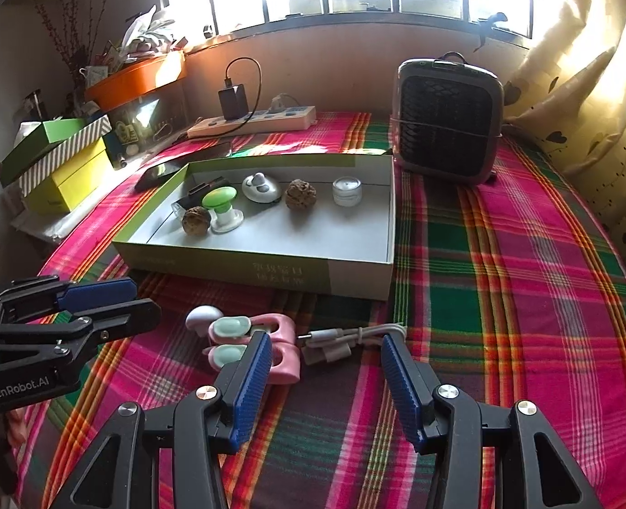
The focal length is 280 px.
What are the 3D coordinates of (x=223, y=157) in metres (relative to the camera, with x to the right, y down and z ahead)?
(-0.128, -0.139, 0.366)

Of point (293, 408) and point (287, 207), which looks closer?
point (293, 408)

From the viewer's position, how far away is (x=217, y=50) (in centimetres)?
51.3

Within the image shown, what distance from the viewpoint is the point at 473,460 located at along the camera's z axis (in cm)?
4.4

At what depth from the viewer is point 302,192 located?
23.9 centimetres

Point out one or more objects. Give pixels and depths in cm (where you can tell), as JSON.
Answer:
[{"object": "box", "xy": [281, 277], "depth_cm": 18.2}, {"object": "cable", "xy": [353, 334]}]

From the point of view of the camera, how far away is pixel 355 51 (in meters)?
0.447

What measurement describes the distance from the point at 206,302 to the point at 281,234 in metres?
0.085

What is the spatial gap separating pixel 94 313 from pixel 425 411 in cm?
14.8

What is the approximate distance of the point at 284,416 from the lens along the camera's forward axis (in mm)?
131

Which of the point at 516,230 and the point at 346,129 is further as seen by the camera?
the point at 346,129

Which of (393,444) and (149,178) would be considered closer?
(393,444)

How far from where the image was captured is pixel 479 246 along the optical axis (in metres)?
0.204

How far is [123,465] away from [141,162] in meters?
0.598

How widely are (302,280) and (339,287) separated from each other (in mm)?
24

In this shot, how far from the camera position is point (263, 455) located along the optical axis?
0.115 m

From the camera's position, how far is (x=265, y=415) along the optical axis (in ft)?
0.433

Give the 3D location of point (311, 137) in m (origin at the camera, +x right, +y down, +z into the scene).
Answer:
(-0.004, -0.184, 0.411)
